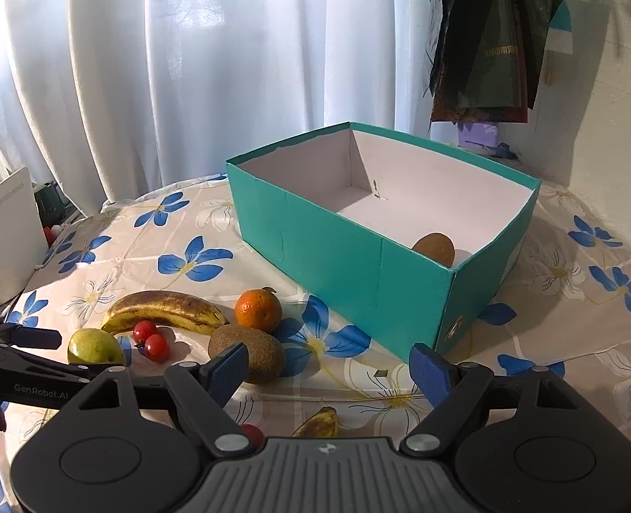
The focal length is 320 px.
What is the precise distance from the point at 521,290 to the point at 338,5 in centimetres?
57.6

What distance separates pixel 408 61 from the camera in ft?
1.832

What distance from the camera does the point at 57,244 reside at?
1.626 feet

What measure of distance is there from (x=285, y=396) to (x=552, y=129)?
2.130 ft

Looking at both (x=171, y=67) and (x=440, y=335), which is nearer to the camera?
(x=440, y=335)

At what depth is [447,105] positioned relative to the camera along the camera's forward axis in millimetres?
463

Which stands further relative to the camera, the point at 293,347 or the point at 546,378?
the point at 293,347

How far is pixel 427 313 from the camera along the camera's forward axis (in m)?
0.209

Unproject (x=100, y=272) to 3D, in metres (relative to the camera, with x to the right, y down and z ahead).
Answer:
(-0.317, 0.020, 0.401)

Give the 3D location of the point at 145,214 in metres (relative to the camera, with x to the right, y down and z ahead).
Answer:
(-0.304, -0.077, 0.522)

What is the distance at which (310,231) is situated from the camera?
277 mm

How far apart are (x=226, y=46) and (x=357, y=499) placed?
0.660 meters

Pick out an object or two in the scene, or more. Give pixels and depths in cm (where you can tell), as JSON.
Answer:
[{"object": "white panel", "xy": [5, 239]}, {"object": "loose kiwi", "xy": [248, 354]}, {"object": "teal box", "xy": [380, 243], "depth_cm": 21.5}]

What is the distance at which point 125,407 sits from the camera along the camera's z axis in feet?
0.199

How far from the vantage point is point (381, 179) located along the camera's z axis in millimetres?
466

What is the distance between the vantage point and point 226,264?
0.383 m

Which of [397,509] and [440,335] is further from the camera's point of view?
[440,335]

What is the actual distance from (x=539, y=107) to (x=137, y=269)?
2.525ft
